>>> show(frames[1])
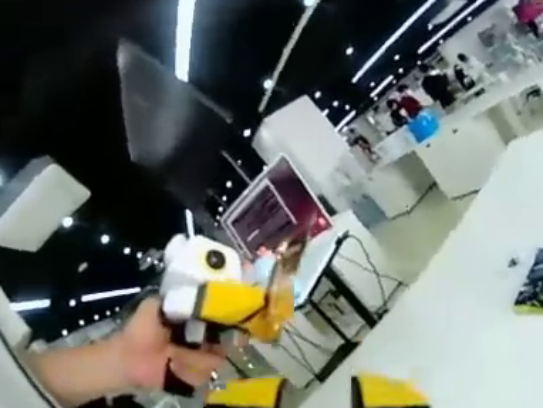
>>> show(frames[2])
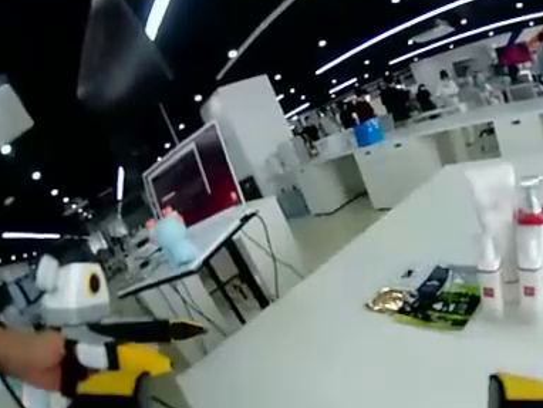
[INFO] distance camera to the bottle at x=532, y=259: 0.22 meters
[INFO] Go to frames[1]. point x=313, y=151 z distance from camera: 4.63 meters
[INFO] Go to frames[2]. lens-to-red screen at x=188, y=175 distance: 0.79 meters
